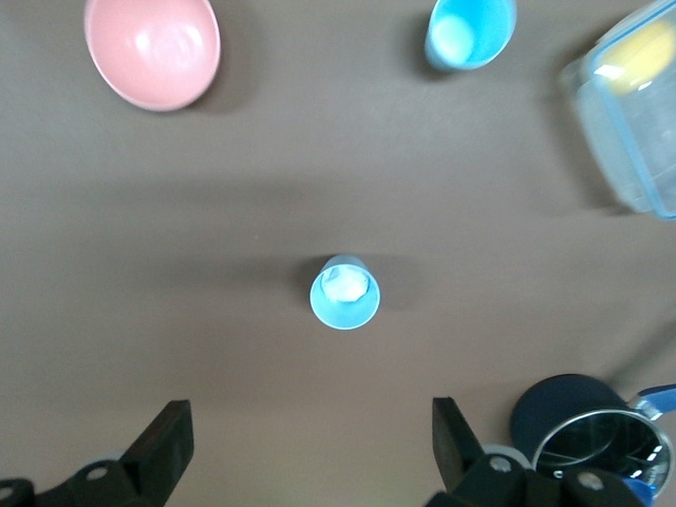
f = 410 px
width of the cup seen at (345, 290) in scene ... 8.2 cm
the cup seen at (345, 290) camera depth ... 50.7 cm
